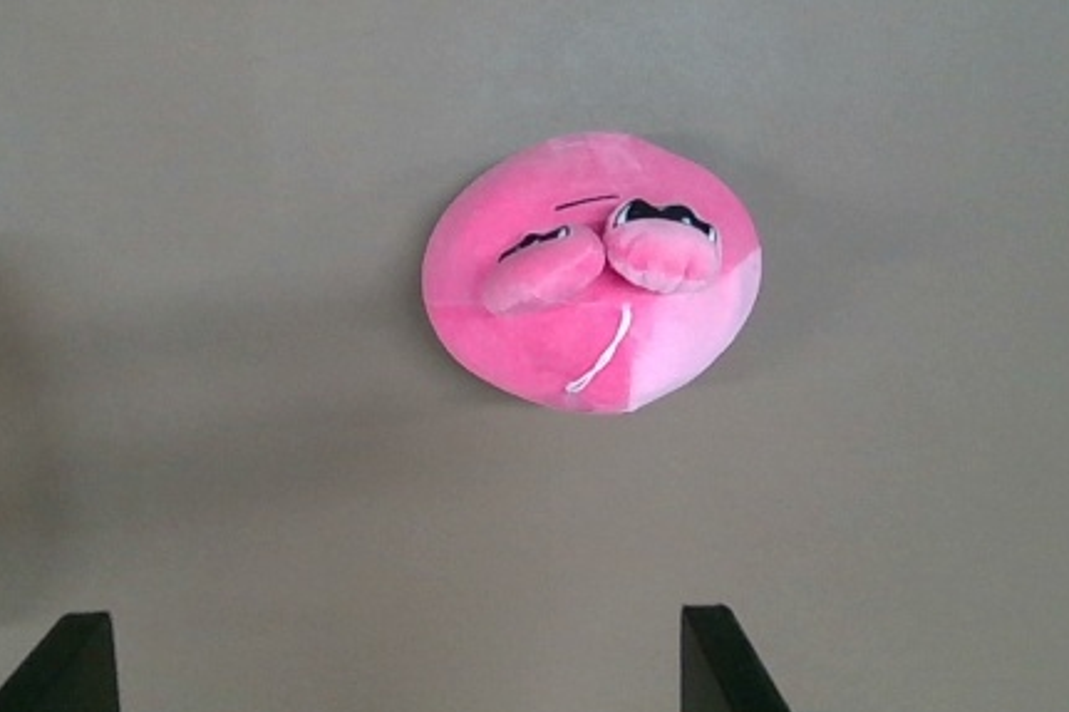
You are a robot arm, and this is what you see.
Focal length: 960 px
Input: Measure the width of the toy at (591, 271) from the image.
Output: 6.7 inches
